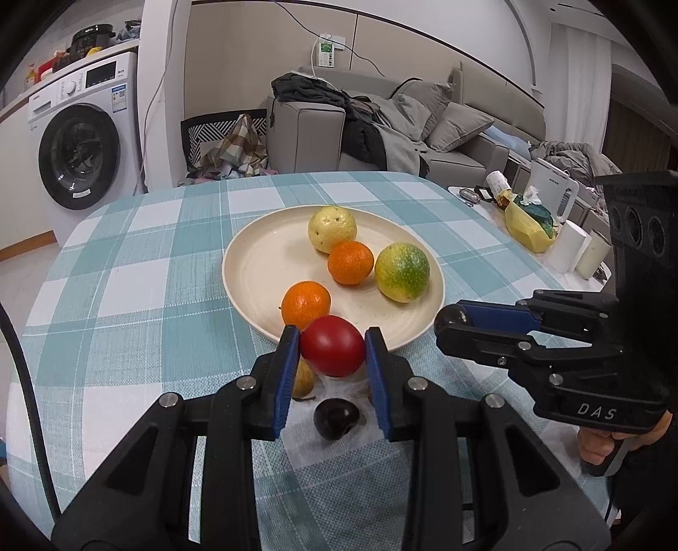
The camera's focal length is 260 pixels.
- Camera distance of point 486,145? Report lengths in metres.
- 1.316 metres
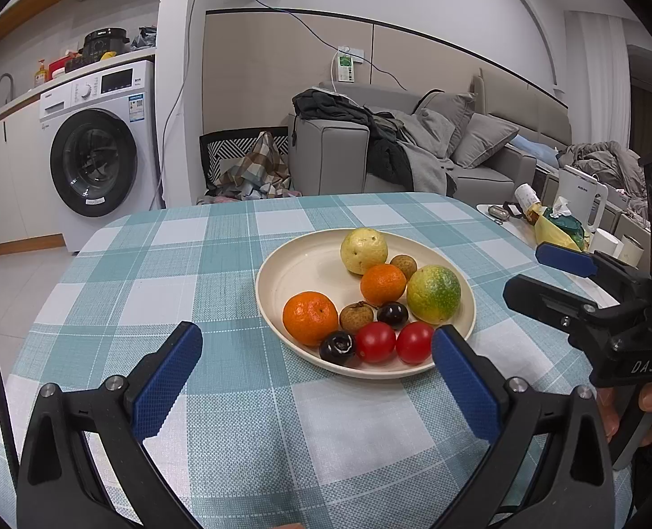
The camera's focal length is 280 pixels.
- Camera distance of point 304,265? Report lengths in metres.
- 0.272 metres
